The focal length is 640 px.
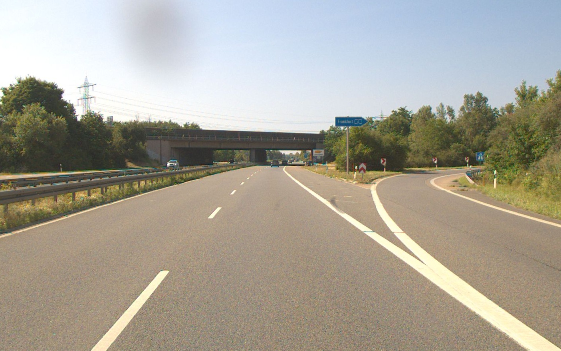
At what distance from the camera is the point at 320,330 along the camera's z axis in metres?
5.95

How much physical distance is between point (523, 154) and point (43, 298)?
38.6 metres

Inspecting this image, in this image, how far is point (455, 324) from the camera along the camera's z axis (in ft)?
20.2

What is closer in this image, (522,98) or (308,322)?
(308,322)

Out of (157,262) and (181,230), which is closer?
(157,262)

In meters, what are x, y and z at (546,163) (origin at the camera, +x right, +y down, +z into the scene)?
(14.26, -0.62, 34.66)

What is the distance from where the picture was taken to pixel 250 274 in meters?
8.65

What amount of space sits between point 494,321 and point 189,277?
3946 mm

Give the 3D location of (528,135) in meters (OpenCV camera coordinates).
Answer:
(15.65, -2.42, 40.87)

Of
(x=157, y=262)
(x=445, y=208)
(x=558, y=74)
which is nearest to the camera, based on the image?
(x=157, y=262)

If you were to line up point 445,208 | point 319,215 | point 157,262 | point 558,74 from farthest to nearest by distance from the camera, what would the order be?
1. point 558,74
2. point 445,208
3. point 319,215
4. point 157,262

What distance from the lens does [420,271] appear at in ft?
30.0

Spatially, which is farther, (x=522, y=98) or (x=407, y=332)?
(x=522, y=98)

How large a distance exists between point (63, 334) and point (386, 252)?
6420 millimetres

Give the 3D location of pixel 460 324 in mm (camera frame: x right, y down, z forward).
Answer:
(1713, 1350, 6175)

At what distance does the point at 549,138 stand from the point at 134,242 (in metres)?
33.0

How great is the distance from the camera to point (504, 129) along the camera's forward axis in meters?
42.4

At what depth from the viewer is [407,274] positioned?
893 centimetres

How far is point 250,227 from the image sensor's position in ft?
48.1

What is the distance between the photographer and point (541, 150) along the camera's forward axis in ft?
141

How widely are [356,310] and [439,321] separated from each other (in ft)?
2.78

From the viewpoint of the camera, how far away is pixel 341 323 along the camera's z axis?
6200 millimetres

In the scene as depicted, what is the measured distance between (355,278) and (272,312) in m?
2.17
